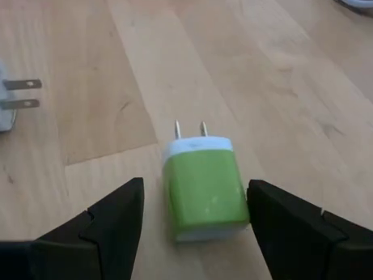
Q: how far away is the green charger plug at (205, 187) from the point at (145, 223)
Report lengths in cm.
A: 3.6
Q: I'd like the distance from the camera to the point at (176, 254). Report lengths in cm.
A: 11.0
Q: Say the depth of the green charger plug at (205, 187). Report lengths in cm.
A: 9.7
Q: Length of the straight line joining the point at (36, 101) and the point at (298, 28) (cm)?
A: 20.5
